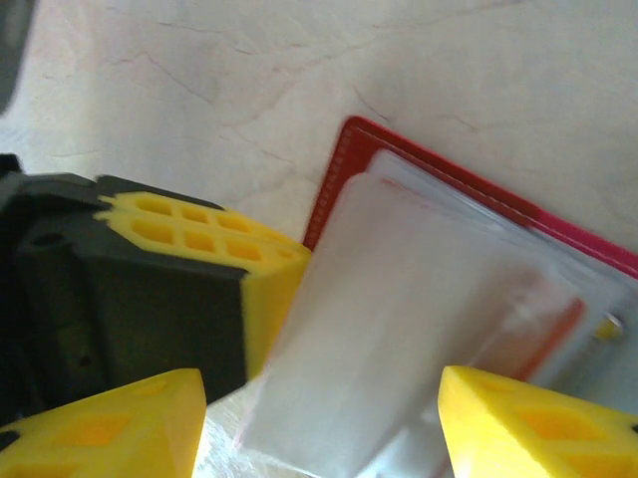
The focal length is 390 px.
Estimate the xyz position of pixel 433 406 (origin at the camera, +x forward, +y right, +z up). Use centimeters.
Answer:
(10.6, 3.2, -4.6)

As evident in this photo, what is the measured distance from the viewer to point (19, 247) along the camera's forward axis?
0.08 meters

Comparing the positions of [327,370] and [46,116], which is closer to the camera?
[327,370]

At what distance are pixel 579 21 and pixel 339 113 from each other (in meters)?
0.06

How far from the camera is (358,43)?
0.12m

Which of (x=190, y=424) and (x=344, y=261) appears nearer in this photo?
(x=190, y=424)

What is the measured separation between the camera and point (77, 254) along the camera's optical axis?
8.1cm

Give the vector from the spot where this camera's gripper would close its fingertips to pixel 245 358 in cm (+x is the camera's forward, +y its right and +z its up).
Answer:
(1.2, -2.0, 0.4)

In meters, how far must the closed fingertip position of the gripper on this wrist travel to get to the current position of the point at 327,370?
0.03

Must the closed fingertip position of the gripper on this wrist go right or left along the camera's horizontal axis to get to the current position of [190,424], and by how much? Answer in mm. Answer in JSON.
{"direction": "left", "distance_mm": 29}

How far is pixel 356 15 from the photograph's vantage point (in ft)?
0.38

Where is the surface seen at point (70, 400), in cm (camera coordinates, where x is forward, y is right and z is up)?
(9.3, -5.9, -3.9)

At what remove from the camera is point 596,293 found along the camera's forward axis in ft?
0.27

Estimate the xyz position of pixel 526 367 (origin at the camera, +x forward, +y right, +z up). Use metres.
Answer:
(0.092, 0.050, -0.030)

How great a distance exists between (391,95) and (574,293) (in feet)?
0.23

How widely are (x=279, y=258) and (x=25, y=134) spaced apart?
31.3 cm

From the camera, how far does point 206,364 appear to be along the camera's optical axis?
0.330ft

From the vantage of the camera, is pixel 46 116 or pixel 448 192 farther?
pixel 46 116

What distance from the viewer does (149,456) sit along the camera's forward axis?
65 millimetres

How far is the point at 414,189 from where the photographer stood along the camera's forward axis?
4.18 inches

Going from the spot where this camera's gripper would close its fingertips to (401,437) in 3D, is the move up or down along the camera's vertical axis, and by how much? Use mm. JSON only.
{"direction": "down", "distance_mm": 22}

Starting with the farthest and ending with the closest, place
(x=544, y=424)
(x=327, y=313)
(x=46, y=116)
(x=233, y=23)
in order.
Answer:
(x=46, y=116)
(x=233, y=23)
(x=327, y=313)
(x=544, y=424)

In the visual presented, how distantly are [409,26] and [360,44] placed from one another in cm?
1.6

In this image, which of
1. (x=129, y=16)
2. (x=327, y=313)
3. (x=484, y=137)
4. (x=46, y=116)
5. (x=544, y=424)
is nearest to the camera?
(x=544, y=424)

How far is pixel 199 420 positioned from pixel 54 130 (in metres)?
0.27

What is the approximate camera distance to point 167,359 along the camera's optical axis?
0.313 feet

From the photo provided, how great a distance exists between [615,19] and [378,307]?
0.08 metres
